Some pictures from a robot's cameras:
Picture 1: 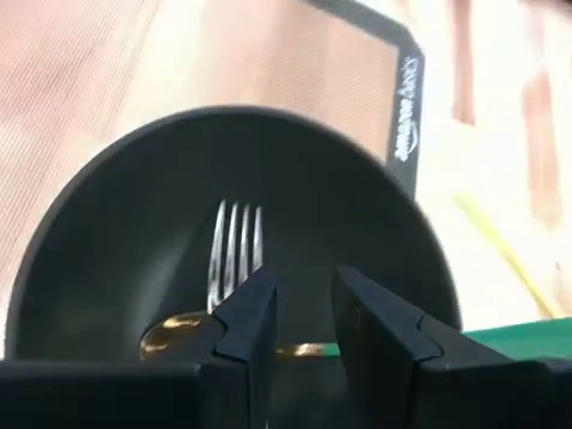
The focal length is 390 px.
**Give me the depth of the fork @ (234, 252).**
~17.8 cm.

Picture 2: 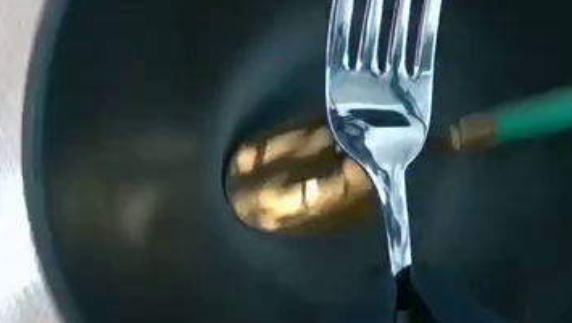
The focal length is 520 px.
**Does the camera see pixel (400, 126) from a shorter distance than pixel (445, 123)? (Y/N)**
Y.

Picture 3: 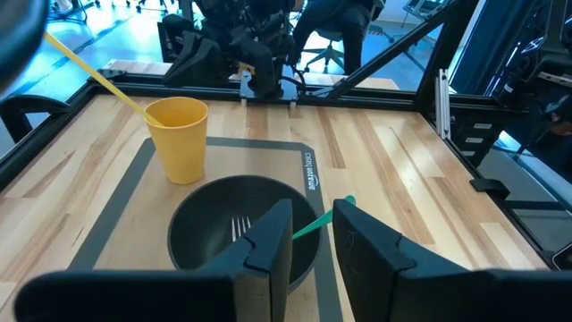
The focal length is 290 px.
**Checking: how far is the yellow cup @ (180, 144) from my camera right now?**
~37.3 cm.

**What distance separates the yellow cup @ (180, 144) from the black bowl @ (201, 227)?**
~11.4 cm.

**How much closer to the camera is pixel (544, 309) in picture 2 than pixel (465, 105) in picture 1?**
17.7 cm.

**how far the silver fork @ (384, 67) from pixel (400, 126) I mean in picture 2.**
~1.6 cm.

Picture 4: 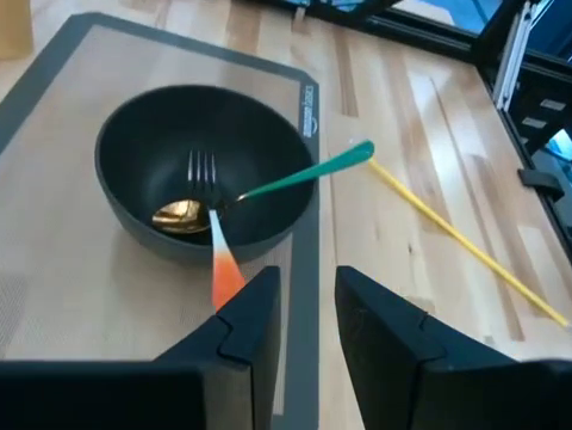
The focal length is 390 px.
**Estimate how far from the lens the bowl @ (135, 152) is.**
~29.2 cm.

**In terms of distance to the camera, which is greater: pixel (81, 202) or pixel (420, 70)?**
Pixel (420, 70).

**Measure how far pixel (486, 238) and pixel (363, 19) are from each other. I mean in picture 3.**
~244.9 cm.

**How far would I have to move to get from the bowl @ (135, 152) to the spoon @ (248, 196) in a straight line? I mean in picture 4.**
~9.3 cm.

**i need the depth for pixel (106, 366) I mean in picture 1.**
~3.5 cm.

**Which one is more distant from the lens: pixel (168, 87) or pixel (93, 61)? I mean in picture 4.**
Pixel (93, 61).

